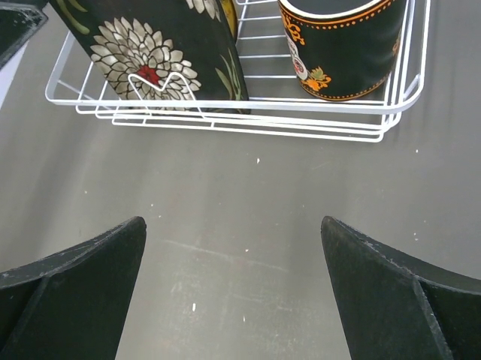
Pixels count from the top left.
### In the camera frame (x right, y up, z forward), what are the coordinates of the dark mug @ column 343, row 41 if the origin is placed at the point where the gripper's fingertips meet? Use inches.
(3.4, 5.3, 3.4)

